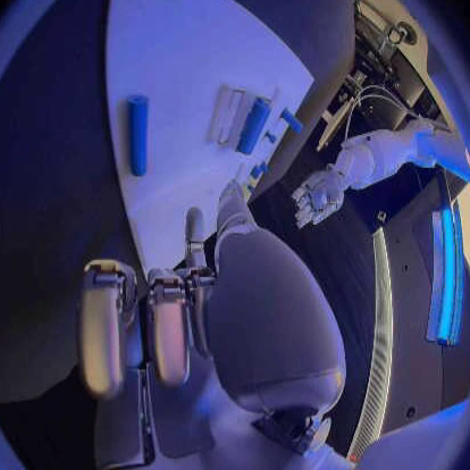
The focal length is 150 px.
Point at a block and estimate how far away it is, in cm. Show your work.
Pixel: (254, 125)
Endpoints: (242, 152), (265, 99)
Size in pixels = sqrt((265 - 242)^2 + (152 - 99)^2) = 58 px
Actual size ≈ 6.5 cm
Distance from the camera = focal length * actual size / size in pixels = 150 * 6.5 / 58 = 16.8 cm
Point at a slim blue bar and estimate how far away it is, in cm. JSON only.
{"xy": [137, 133], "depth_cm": 8.6}
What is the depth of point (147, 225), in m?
0.187
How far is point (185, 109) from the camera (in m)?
0.115
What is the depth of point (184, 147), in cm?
14.8
